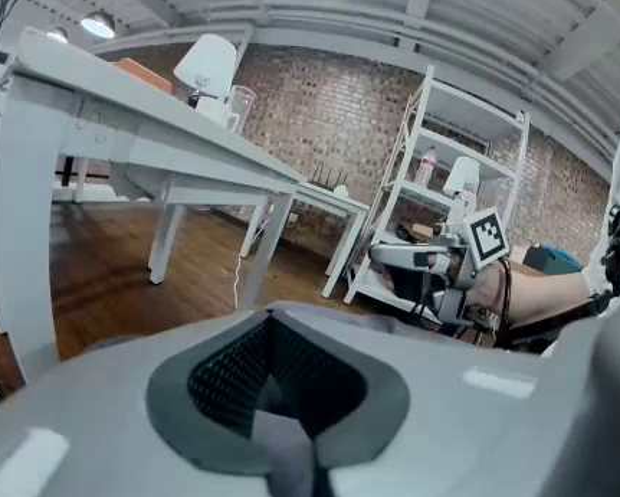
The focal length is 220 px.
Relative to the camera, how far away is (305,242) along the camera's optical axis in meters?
2.548

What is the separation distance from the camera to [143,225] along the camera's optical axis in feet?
4.776

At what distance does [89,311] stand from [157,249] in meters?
0.428

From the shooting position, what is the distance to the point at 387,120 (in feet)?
6.823

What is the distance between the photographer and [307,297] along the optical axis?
166.6cm

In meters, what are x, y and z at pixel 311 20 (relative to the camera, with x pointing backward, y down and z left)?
(-1.640, -2.486, -0.149)

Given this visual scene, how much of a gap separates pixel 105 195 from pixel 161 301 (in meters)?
1.484

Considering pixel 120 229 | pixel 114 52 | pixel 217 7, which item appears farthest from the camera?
pixel 114 52

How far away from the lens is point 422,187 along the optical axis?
1.531 metres

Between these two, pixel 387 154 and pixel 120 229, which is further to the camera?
pixel 387 154

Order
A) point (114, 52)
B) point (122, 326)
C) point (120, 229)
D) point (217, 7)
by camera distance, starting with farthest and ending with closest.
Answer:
point (114, 52)
point (217, 7)
point (120, 229)
point (122, 326)

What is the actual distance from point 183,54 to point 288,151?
8.300 feet

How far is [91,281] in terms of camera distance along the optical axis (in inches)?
28.95

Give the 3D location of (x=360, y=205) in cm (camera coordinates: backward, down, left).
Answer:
(-157.7, -30.5, -37.2)

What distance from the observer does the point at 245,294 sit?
3.074 ft

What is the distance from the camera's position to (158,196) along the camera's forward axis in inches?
11.10

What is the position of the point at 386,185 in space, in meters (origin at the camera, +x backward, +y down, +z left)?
(-1.929, -0.554, -0.710)

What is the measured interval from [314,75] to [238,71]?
1.050 meters

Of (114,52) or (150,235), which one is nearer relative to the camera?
(150,235)

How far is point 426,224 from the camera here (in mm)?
2221

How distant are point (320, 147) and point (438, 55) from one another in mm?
1858

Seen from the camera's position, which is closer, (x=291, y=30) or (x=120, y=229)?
(x=120, y=229)

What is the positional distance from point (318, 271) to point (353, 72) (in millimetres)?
2243
